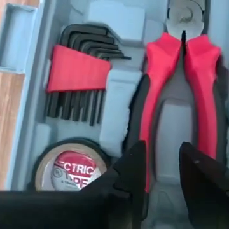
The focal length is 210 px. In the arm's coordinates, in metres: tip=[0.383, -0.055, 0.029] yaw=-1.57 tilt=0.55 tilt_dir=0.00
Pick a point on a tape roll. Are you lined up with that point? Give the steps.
Tape roll: pixel (71, 168)
Where the gripper would land: (163, 152)
Error right in the picture ≈ -0.053 m
Error up in the picture ≈ -0.009 m
Picture right, in the arm's axes = (cos(yaw), sin(yaw)) = (cos(-1.57), sin(-1.57)) = (0.001, -1.000)
Picture up, in the arm's axes = (-sin(yaw), cos(yaw)) = (1.000, 0.001)
Move = error right × picture right + error up × picture up = -0.053 × (0.001, -1.000) + (-0.009) × (1.000, 0.001) = (-0.009, 0.053) m
Target = tip + move = (0.383, -0.055) + (-0.009, 0.053) = (0.374, -0.002) m
Distance to move = √((-0.009)² + 0.053²) = 0.054 m
Lined up (within 0.02 m)? 0.054 ≥ 0.02, so no
